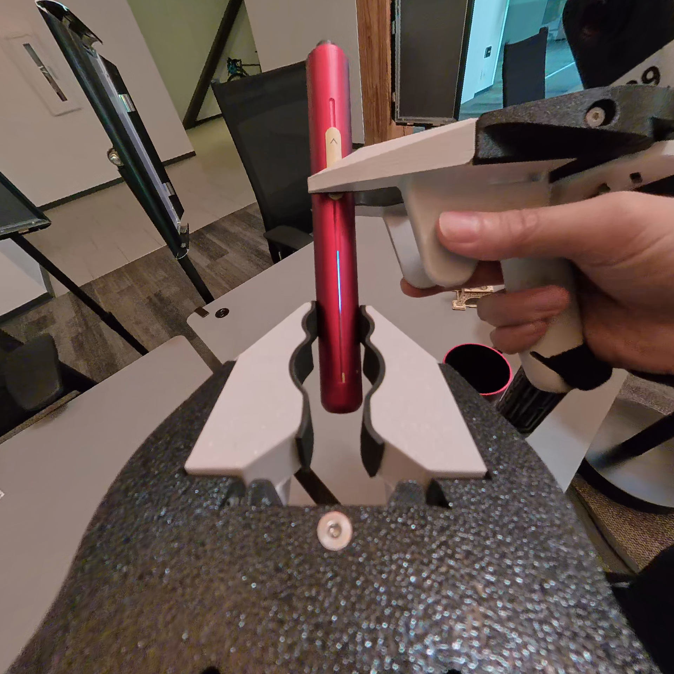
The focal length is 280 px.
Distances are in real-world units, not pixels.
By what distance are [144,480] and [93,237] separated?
405.1cm

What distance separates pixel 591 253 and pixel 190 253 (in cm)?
282.5

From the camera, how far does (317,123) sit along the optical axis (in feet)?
0.423

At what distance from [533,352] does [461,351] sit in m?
0.145

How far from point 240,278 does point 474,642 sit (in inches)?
87.98

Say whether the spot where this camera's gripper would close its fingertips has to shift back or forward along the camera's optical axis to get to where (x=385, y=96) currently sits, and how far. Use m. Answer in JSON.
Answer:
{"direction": "forward", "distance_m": 1.041}

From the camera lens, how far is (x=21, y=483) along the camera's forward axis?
1.636 ft

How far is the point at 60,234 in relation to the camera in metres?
3.227

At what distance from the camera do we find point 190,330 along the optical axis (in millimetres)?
1793

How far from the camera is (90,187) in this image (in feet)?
13.539

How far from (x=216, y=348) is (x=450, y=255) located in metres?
0.586

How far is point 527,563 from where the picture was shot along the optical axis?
0.153 ft

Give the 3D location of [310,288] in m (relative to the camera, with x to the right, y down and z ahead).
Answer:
(-0.066, -0.122, 0.707)

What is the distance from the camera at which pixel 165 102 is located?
4231 mm

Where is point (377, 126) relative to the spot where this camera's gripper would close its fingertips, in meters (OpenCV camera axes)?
(0.188, -0.960, 1.157)

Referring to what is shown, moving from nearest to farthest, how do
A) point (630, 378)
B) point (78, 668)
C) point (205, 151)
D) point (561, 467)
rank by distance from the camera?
point (78, 668)
point (561, 467)
point (630, 378)
point (205, 151)

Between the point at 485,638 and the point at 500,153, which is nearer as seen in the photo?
the point at 485,638

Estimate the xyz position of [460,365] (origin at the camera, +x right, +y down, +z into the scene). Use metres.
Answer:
(0.134, 0.031, 0.309)

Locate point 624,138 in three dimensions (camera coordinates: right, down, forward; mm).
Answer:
(95, -66, 93)

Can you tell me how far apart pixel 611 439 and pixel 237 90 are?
5.555 ft

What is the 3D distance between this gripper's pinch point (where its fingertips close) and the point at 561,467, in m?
0.419

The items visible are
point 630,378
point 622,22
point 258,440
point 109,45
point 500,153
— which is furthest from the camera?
point 109,45

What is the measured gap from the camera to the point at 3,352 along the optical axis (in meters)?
0.685

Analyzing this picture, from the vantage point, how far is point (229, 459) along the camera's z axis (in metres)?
0.066

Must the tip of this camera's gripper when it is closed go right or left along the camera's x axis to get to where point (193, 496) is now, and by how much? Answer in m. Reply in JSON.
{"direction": "left", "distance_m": 0.030}

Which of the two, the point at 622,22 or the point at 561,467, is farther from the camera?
the point at 561,467
